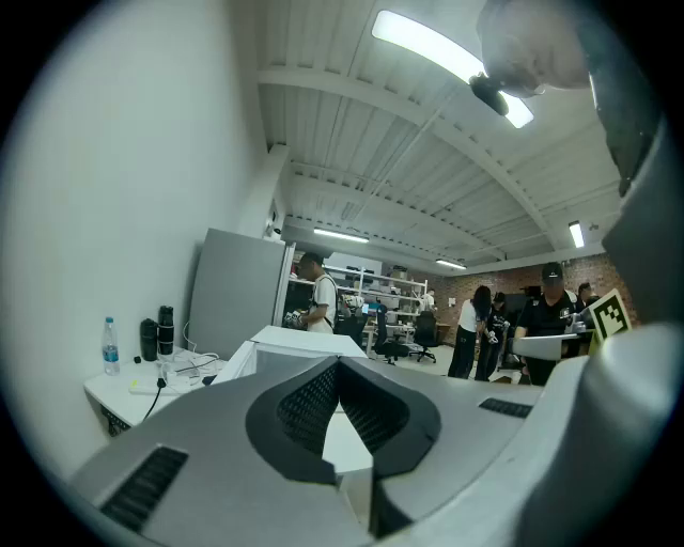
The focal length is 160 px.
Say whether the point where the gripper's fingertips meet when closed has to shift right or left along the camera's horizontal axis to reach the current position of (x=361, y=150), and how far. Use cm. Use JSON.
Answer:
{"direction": "right", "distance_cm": 23.9}

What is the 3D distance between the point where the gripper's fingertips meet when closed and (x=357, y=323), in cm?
214.1

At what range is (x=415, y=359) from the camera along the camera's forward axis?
314.2cm

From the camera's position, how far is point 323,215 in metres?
3.399

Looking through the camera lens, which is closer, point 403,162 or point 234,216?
point 234,216

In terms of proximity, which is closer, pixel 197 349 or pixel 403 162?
pixel 197 349

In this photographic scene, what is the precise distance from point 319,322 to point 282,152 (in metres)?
1.979

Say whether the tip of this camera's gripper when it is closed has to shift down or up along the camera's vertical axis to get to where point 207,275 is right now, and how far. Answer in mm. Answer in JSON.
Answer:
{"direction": "up", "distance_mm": 52}

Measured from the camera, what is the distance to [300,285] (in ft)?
11.584

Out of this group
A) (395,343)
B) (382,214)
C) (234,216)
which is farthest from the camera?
(382,214)

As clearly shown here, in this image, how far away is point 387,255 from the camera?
4.424 metres

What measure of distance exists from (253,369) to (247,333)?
0.403 meters

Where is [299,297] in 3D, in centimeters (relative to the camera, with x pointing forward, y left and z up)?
(328.3, 85.7, -47.4)

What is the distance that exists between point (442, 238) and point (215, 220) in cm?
413.6

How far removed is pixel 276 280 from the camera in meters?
0.921

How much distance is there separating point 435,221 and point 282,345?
125.94 inches

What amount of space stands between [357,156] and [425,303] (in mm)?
3761

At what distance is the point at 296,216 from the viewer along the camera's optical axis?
359.7 cm

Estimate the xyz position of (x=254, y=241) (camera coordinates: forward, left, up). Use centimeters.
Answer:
(88.5, 51.2, 19.7)

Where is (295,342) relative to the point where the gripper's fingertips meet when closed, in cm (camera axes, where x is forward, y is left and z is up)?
(49.4, 18.9, -21.7)

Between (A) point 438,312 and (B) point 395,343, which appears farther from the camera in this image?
(A) point 438,312

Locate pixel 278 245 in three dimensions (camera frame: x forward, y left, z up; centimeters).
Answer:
(94.2, 38.3, 18.2)

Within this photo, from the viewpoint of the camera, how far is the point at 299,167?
2040mm

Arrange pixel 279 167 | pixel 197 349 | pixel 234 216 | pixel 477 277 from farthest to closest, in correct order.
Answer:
pixel 477 277, pixel 279 167, pixel 234 216, pixel 197 349

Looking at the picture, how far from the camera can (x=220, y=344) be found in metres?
0.766

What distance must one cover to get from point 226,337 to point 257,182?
1.553 m

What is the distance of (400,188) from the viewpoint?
7.086ft
